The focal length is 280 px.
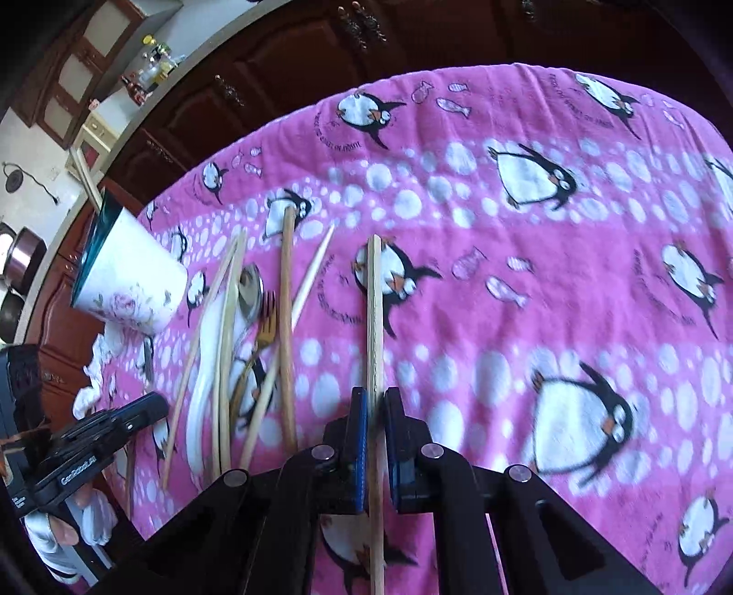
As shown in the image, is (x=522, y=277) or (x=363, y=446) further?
(x=522, y=277)

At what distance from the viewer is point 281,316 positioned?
17.0 centimetres

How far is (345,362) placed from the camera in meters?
0.145

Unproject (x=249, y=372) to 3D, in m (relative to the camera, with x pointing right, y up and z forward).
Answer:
(-0.077, -0.031, 0.169)

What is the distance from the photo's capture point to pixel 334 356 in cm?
15.0

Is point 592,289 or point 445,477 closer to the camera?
point 445,477

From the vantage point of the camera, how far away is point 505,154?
5.65 inches

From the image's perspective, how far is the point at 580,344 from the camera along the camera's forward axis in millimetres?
100

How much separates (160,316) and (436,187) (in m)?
0.283

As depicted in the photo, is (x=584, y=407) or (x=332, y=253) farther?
(x=332, y=253)

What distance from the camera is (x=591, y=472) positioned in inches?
3.07

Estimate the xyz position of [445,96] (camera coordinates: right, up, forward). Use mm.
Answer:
(54, 163, 146)

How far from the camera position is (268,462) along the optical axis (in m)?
0.139

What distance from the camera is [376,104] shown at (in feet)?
0.548

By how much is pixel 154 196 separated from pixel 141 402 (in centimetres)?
125.7

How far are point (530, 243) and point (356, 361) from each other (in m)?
0.113

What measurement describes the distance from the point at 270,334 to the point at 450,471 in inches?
5.52

